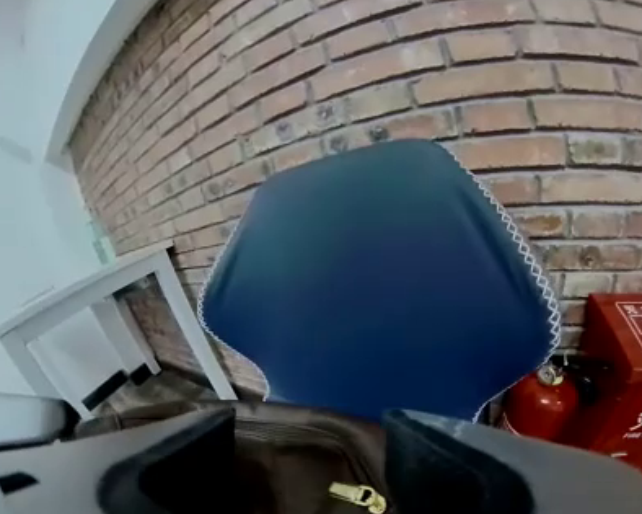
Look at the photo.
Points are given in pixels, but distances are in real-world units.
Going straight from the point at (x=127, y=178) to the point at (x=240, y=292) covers 31.1 in.
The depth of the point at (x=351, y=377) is 12.5 in.
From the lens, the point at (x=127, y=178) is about 29.8 in away.
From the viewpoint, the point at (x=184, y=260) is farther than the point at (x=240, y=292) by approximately 15.6 in.
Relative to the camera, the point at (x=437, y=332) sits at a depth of 9.7 in.
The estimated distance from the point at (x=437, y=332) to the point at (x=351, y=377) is 5.5 in.
